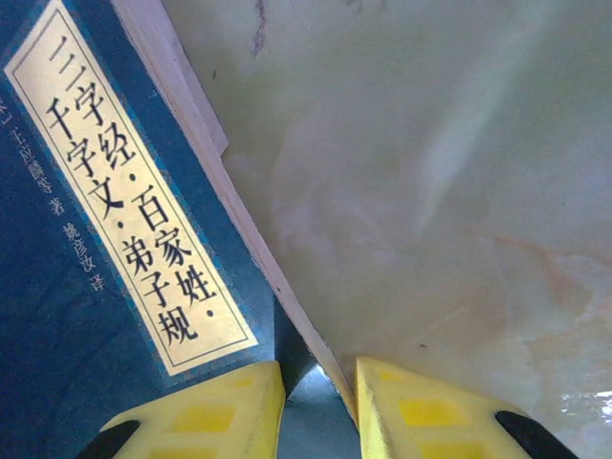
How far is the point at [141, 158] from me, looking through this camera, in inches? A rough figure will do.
I'd estimate 3in.
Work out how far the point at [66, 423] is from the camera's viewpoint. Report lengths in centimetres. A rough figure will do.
Estimated at 11cm.
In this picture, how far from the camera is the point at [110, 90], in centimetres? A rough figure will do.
Estimated at 8cm.
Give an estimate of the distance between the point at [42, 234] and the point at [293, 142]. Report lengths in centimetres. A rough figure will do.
The distance is about 7cm.
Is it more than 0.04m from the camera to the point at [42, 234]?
yes
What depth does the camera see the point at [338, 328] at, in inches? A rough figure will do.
Close to 4in.
